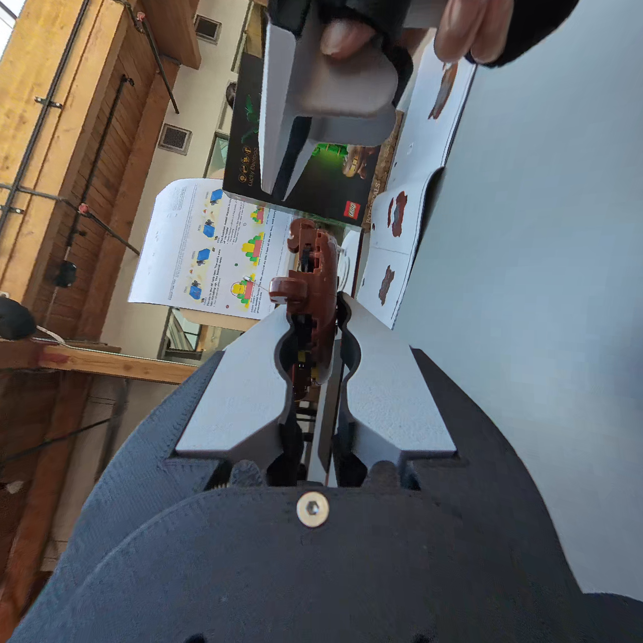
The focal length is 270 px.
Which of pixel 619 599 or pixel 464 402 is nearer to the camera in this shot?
pixel 464 402

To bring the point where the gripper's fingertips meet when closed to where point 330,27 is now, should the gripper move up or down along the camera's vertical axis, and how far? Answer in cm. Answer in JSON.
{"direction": "up", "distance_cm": 11.0}

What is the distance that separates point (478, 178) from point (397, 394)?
0.234 metres

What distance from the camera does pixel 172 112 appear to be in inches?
167.83

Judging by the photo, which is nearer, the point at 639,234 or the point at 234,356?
the point at 234,356

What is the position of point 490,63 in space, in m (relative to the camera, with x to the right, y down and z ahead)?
(0.085, -0.130, 0.136)

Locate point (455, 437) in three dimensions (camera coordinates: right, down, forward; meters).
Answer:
(0.033, 0.029, 0.066)

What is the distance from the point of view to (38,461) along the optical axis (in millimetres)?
3352

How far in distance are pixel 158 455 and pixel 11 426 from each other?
4.516 m

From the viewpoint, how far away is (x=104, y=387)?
3948 mm

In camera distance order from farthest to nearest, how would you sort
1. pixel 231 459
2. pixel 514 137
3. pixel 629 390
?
pixel 514 137 > pixel 629 390 > pixel 231 459

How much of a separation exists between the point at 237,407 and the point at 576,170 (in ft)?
0.685

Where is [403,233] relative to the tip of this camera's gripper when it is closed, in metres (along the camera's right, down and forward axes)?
(0.103, -0.096, 0.186)

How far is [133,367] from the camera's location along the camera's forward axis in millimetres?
2549

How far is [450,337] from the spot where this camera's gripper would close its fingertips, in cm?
13.3

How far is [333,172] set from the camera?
1.457ft

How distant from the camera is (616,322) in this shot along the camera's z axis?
0.389 ft

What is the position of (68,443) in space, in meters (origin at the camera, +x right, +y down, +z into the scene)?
(-3.344, 1.607, 3.560)

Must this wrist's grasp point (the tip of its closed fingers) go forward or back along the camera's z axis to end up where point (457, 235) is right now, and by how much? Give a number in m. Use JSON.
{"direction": "forward", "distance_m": 0.088}

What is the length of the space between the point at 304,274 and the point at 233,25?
693.3cm

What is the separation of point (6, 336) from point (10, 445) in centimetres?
172.0

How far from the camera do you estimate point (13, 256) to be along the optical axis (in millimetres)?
2496

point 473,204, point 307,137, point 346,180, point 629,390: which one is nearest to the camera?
point 629,390

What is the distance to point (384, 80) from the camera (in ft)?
0.391

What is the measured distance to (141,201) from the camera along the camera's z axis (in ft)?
13.152

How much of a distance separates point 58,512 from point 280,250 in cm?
556.4

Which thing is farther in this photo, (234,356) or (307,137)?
(307,137)
